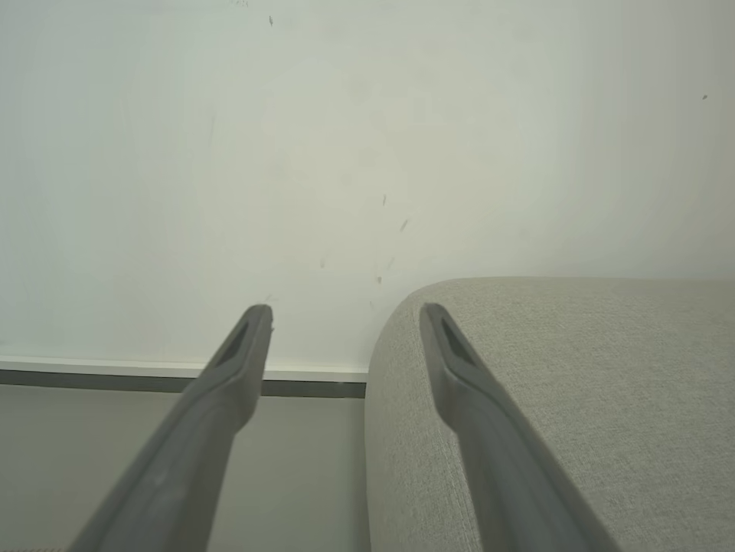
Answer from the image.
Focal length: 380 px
Which sits closer to the camera, the point at (118, 363) or the point at (602, 472), in this frame?
a) the point at (602, 472) b) the point at (118, 363)
a)
depth of the point at (73, 103)
a) 38.6 inches b) 79.8 inches c) 18.7 inches d) 165.0 inches
c)
I need to know: is the point at (502, 310) nearer the camera than the point at (357, 374) is?
a) No b) Yes
b)
Compute the depth of the point at (653, 246) in camera coordinates.
a) 22.4 inches b) 102.5 inches c) 219.4 inches d) 47.9 inches
a)
For the log: distance between the point at (118, 363) and the point at (653, 246)?
a) 36.0 inches b) 16.1 inches c) 24.1 inches
a)
I'm wondering how far the point at (135, 337) is from the point at (602, 472).
a) 26.9 inches b) 15.0 inches
a)
What's the distance from my viewpoint to the point at (135, 337)?
a) 24.7 inches b) 7.1 inches c) 13.2 inches d) 3.8 inches
a)
